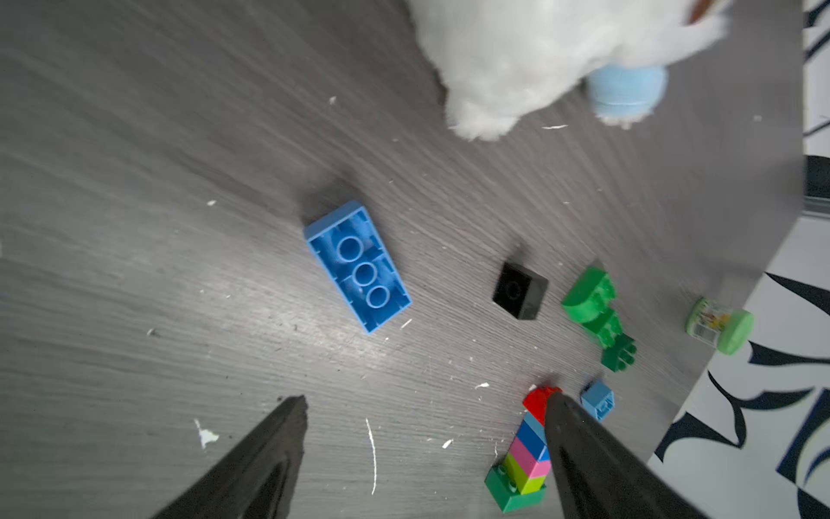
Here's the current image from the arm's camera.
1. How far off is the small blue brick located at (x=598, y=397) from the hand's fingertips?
About 0.348 m from the small blue brick located at (x=598, y=397).
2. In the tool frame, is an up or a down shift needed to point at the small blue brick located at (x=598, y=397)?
To aim directly at the small blue brick located at (x=598, y=397), the end effector must shift, in its own frame, down.
